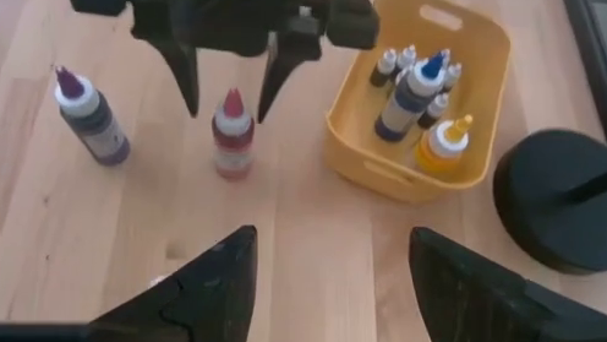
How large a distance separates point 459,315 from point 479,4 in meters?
0.553

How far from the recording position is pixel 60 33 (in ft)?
1.373

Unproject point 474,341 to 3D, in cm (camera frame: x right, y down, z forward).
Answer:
(3.3, 3.2, 7.5)

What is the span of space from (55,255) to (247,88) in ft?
0.787

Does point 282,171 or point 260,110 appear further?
point 282,171

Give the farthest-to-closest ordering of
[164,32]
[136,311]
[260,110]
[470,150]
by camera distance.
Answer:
[470,150], [260,110], [164,32], [136,311]

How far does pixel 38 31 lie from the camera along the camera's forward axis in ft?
1.364

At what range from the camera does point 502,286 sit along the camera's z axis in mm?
71

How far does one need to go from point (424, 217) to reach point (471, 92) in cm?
14.4

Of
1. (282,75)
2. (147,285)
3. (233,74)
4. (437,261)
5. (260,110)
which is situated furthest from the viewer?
(233,74)

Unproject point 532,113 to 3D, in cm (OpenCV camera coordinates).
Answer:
(26.8, -6.7, 46.9)

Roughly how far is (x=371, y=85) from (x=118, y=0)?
28.7 centimetres

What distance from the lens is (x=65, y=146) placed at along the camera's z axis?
0.367 meters

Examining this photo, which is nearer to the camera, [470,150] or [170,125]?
[470,150]

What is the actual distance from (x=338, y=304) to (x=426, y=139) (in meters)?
0.161

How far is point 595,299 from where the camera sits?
383mm

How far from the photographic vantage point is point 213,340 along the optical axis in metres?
0.068

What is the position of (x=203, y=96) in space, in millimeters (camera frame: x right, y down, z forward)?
(-104, -77, 413)

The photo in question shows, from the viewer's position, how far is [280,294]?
1.121 feet

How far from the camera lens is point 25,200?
342mm

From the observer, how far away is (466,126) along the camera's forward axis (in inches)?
12.14

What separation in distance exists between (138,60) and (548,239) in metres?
0.446
